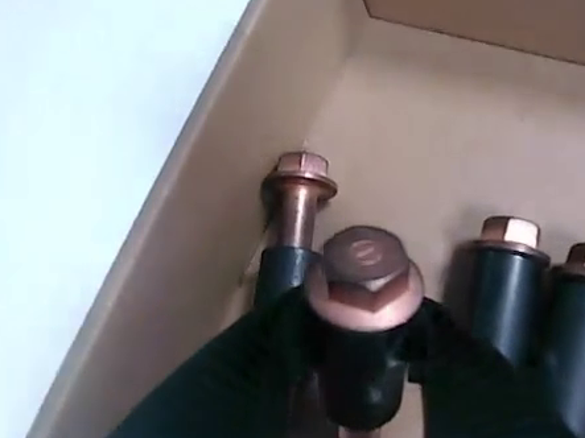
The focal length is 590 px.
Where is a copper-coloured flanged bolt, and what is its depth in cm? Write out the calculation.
Position in the image: (300, 184)
Endpoints: (274, 243), (314, 154)
Span in the image = sqrt((314 - 274)^2 + (243 - 154)^2) = 98 px
Actual span: about 2.7 cm
Distance = focal length * actual span / span in the image = 590 * 2.7 / 98 = 16.3 cm
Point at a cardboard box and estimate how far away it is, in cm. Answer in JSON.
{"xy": [478, 58], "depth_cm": 18.4}
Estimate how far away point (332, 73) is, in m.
0.184
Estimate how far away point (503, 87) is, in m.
0.180
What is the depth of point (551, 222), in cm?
16.3
